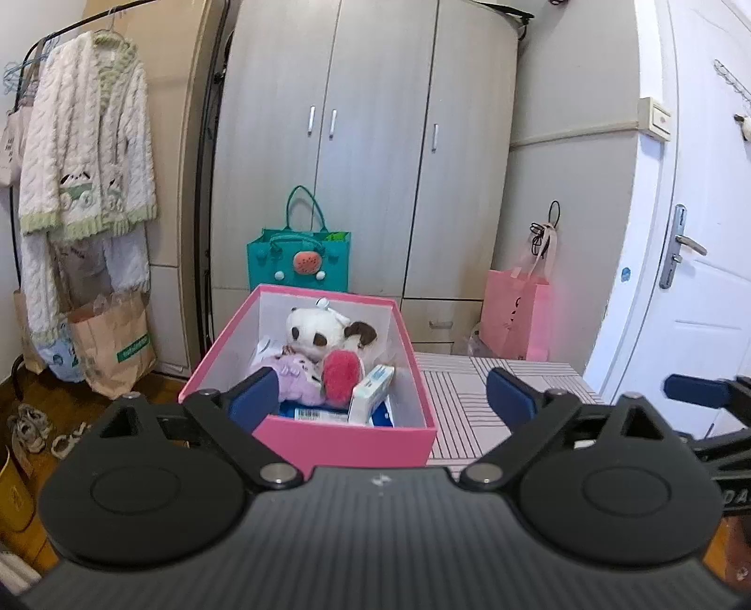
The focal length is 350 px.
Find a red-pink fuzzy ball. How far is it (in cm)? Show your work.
Pixel: (342, 373)
Endpoints: (341, 349), (341, 407)
Size in pixels = 407 − 349 = 58 px
Actual size ≈ 6.7 cm
Distance from the camera = focal length × actual size / size in pixels = 350 × 6.7 / 58 = 40.4 cm
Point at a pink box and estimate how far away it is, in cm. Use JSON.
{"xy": [306, 446], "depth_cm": 24.2}
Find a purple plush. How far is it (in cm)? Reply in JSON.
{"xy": [298, 376], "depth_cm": 38.0}
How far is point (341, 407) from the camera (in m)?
0.390
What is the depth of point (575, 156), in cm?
85.7
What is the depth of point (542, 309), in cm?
90.4
